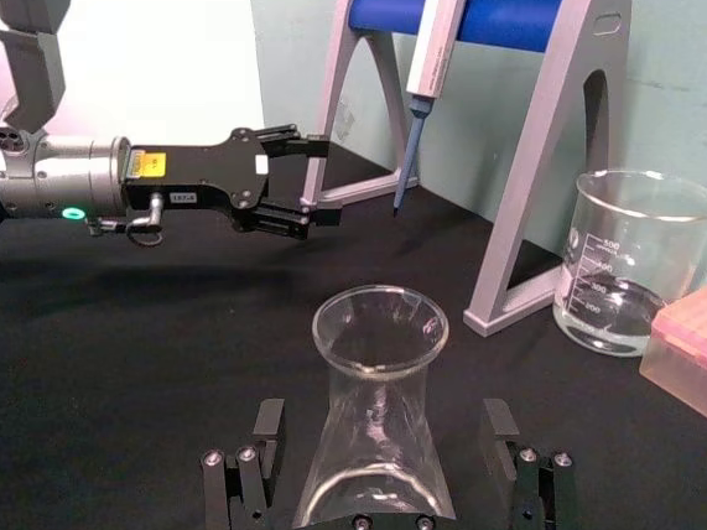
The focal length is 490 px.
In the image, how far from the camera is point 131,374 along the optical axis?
35.1cm

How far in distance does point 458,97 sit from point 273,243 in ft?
0.883

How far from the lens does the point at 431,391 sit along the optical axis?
1.104ft

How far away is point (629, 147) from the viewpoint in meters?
0.401

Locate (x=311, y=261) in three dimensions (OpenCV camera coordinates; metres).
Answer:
(-0.041, -0.003, 0.482)

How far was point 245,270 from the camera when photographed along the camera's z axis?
1.542 feet

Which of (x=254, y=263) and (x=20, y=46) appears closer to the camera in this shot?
(x=20, y=46)

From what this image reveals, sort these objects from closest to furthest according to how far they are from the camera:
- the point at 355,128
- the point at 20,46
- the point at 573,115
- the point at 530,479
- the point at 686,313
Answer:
the point at 530,479 < the point at 20,46 < the point at 686,313 < the point at 573,115 < the point at 355,128

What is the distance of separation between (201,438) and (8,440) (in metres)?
0.120

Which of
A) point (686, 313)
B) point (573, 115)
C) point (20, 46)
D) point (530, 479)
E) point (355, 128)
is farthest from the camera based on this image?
point (355, 128)

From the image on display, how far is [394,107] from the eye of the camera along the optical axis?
1.937ft

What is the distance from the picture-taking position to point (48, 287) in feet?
1.479

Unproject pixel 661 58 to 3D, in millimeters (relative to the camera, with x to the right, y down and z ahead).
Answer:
(234, -156, 361)

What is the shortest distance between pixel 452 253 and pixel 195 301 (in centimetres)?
25.4

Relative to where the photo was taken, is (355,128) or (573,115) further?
(355,128)

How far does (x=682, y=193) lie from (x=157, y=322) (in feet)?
1.372

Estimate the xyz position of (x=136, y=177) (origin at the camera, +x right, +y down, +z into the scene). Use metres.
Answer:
(-0.147, -0.059, 0.331)

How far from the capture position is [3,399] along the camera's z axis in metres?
0.333

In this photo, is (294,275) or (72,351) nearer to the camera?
(72,351)

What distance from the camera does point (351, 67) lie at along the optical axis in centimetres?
72.3

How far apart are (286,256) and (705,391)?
358 millimetres

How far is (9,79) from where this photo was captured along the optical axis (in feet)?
2.768

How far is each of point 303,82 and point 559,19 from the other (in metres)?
0.617
